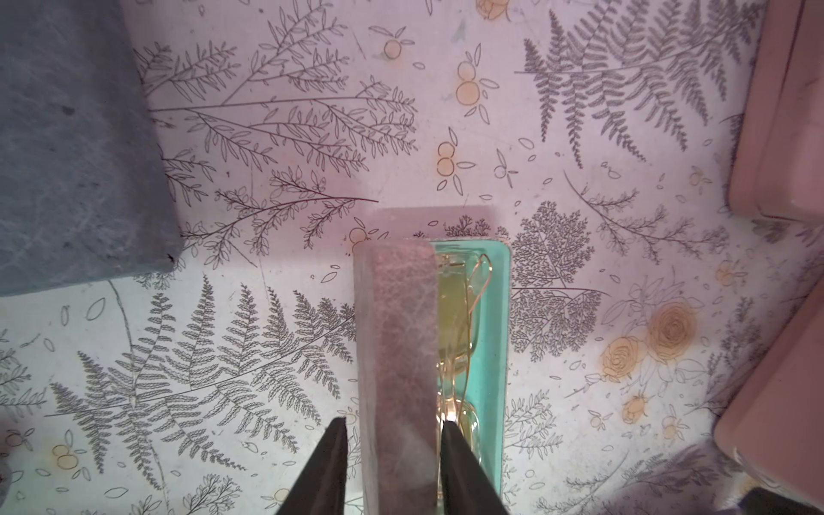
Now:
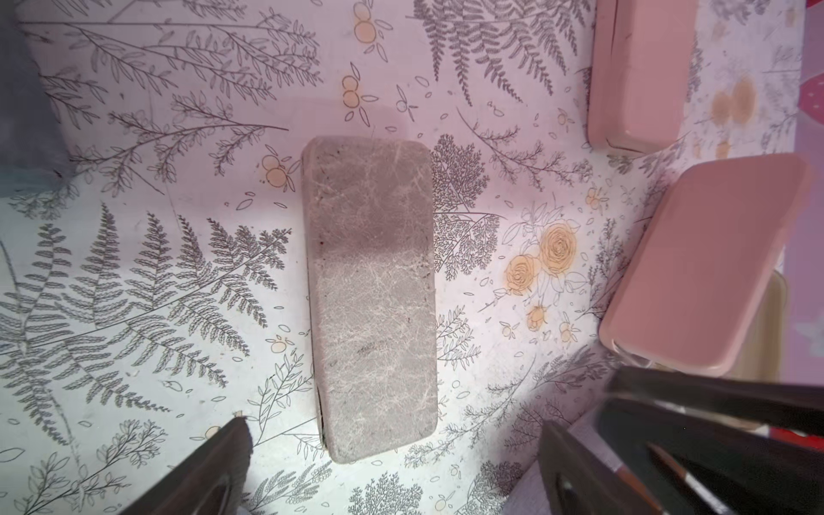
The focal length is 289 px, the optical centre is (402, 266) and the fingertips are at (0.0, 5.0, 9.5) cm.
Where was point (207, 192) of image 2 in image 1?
[296, 264]
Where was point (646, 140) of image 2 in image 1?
[817, 212]
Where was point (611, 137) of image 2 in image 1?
[765, 206]
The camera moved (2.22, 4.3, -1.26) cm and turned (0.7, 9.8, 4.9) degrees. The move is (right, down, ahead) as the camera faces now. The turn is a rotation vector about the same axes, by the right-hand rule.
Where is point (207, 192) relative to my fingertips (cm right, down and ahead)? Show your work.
In image 1: (296, 264)
Lens distortion: small
Without the rotation = (296, 264) rotated by (-0.7, -9.8, -4.9) degrees = (236, 280)
Parallax in y = 280 - 192 = 88 px
Pixels from centre = 280 - 266 = 14 px
Depth = (focal length × move down - pixels from centre × move ahead) / parallax = (289 × 4.3 - 14 × (-1.26)) / 88 = (1242.7 - (-17.64)) / 88 = 1260.34 / 88 = 14.3 cm
Right of the camera ≈ -9.6 cm
Down from the camera ≈ -3.5 cm
Offset = (right, down, depth) - fingertips = (-9.6, -3.5, 14.3) - (0.0, 5.0, 9.5) = (-9.6, -8.5, 4.8) cm
Between the fingers? no
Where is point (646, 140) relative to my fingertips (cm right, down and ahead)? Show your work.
In image 1: (817, 212)
Lens distortion: small, but non-square pixels can throw off triangulation
Depth by eye ≈ 21.5 cm
Right of the camera ≈ 18.3 cm
Down from the camera ≈ -8.8 cm
Offset = (right, down, depth) - fingertips = (18.3, -8.8, 21.5) - (0.0, 5.0, 9.5) = (18.3, -13.8, 12.0) cm
Between the fingers? no
